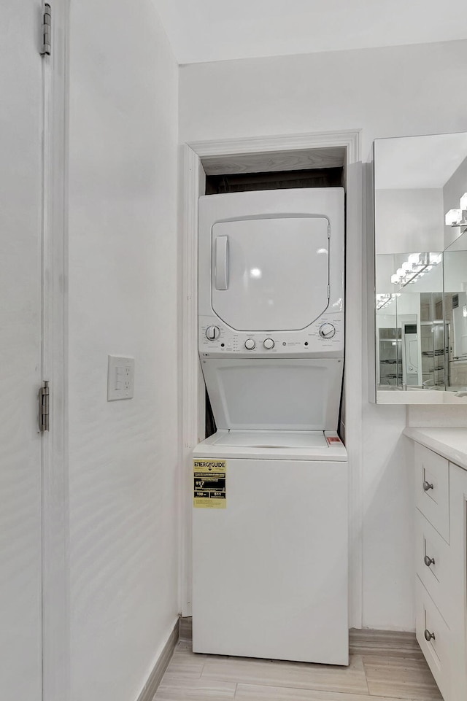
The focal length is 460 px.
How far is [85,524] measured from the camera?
1.12 m

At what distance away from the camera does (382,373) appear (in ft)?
6.00

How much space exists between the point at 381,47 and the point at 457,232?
0.85 metres

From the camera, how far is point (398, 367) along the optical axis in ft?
5.96

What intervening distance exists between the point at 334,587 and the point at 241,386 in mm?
886

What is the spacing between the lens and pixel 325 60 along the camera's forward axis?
1.95 meters

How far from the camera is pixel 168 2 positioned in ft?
5.52

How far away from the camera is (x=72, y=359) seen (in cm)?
107

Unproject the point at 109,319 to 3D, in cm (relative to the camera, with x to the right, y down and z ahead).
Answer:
(-34, -9, 128)

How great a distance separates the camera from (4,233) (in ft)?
2.77

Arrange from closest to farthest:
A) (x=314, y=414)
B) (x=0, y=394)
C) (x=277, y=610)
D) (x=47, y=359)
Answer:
1. (x=0, y=394)
2. (x=47, y=359)
3. (x=277, y=610)
4. (x=314, y=414)

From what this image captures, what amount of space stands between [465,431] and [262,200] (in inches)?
49.4

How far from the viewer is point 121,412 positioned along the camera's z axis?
1351mm

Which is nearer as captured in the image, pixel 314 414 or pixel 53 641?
pixel 53 641

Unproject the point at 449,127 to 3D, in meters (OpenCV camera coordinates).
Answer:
(0.88, -0.91, 1.88)

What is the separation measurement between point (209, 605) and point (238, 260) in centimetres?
140

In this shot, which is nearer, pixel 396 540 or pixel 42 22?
pixel 42 22

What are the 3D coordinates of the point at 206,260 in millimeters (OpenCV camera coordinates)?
(-117, -396, 2033)

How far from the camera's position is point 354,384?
191 cm

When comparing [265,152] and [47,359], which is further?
[265,152]

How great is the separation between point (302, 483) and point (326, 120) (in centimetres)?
149

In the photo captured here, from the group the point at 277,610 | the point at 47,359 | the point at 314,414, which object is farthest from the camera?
the point at 314,414

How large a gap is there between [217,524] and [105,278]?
3.50 ft
